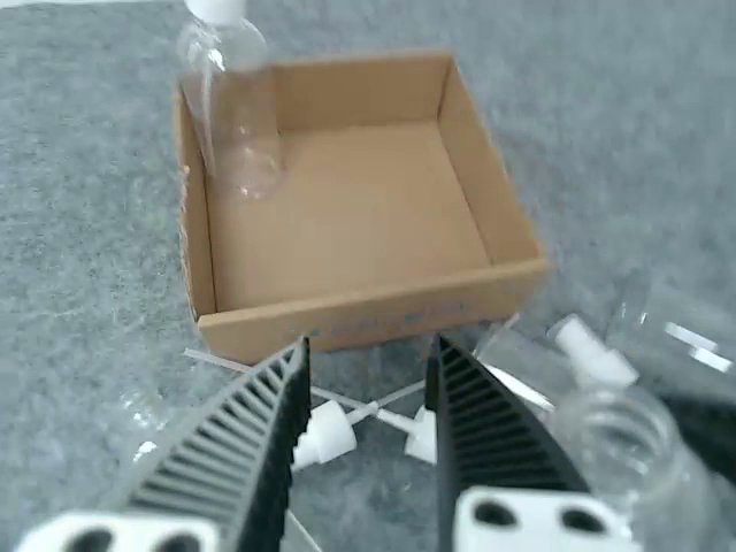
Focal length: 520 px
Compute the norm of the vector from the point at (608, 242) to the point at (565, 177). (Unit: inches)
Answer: 2.2 inches.
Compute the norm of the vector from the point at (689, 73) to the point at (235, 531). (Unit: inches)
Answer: 19.1 inches.
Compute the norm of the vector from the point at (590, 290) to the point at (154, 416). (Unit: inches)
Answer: 10.2 inches.
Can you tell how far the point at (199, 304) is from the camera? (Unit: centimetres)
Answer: 24.9 centimetres.
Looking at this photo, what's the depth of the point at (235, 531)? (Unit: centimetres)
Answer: 7.4 centimetres.
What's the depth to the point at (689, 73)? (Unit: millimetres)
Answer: 417 millimetres.
